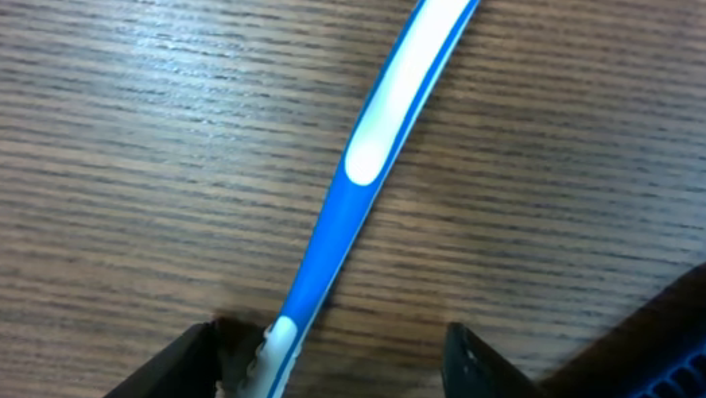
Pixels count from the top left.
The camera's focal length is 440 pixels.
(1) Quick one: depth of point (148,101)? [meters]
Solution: ~0.093 meters
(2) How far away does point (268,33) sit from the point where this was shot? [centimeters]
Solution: ~9.0 centimeters
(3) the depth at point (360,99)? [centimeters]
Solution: ~9.3 centimeters
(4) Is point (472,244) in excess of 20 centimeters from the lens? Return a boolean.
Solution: false
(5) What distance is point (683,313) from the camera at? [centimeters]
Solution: ~10.0 centimeters
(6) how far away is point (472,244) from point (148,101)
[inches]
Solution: ~3.1 inches
